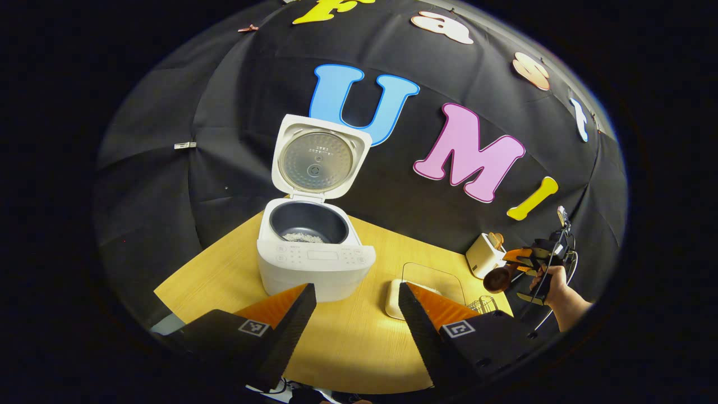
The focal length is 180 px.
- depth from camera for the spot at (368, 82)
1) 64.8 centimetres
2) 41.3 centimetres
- 2)
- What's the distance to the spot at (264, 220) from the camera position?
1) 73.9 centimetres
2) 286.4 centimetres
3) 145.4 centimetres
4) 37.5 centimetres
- 4)
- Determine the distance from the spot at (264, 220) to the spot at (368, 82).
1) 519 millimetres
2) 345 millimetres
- 1)
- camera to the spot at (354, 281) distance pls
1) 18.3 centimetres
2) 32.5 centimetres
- 2)
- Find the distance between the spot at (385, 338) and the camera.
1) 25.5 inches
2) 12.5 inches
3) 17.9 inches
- 2)
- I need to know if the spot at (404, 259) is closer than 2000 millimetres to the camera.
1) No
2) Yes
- 2)
